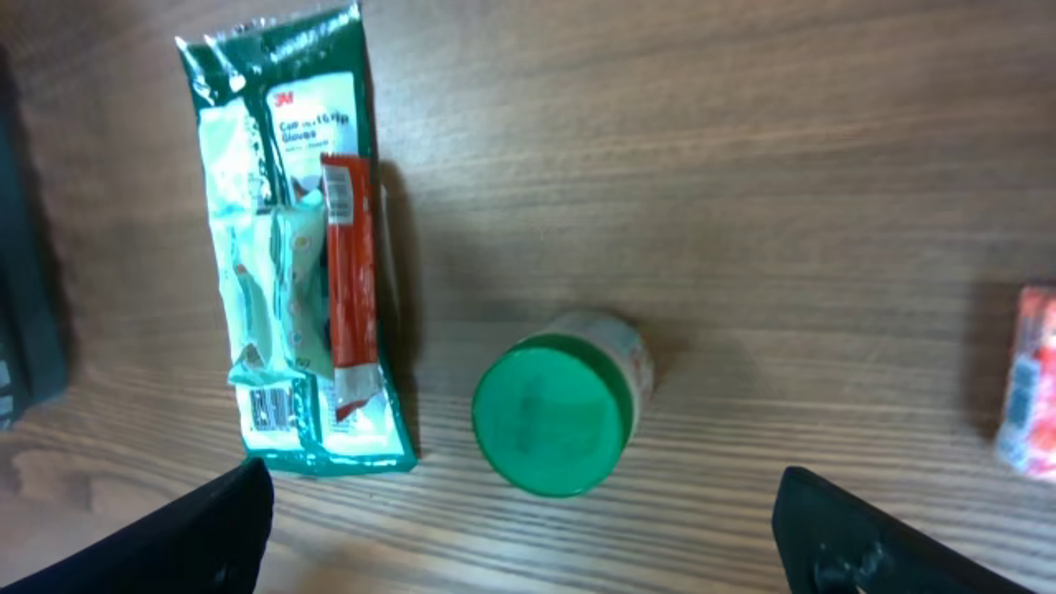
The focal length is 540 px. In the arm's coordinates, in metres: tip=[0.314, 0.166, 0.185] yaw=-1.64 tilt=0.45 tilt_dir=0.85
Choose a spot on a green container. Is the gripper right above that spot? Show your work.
Green container: pixel (566, 388)
Where the gripper would land: (660, 306)
Error right in the picture ≈ -0.025 m
Error up in the picture ≈ -0.021 m
Picture right, in the arm's axes = (cos(yaw), sin(yaw)) = (cos(-1.64), sin(-1.64)) = (-0.069, -0.998)
Picture up, in the arm's axes = (-sin(yaw), cos(yaw)) = (0.998, -0.069)
Move = error right × picture right + error up × picture up = -0.025 × (-0.069, -0.998) + (-0.021) × (0.998, -0.069) = (-0.019, 0.026) m
Target = tip + move = (0.314, 0.166) + (-0.019, 0.026) = (0.295, 0.192) m
Distance to move = √((-0.019)² + 0.026²) = 0.032 m
Lined up (within 0.02 m)? 0.032 ≥ 0.02, so no
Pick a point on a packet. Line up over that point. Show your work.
Packet: pixel (276, 73)
Where the gripper would land: (660, 306)
Error right in the picture ≈ -0.234 m
Error up in the picture ≈ 0.131 m
Picture right, in the arm's axes = (cos(yaw), sin(yaw)) = (cos(-1.64), sin(-1.64)) = (-0.069, -0.998)
Picture up, in the arm's axes = (-sin(yaw), cos(yaw)) = (0.998, -0.069)
Move = error right × picture right + error up × picture up = -0.234 × (-0.069, -0.998) + 0.131 × (0.998, -0.069) = (0.147, 0.224) m
Target = tip + move = (0.314, 0.166) + (0.147, 0.224) = (0.461, 0.390) m
Distance to move = √(0.147² + 0.224²) = 0.268 m
Lined up already (within 0.02 m)? 0.268 ≥ 0.02, so no
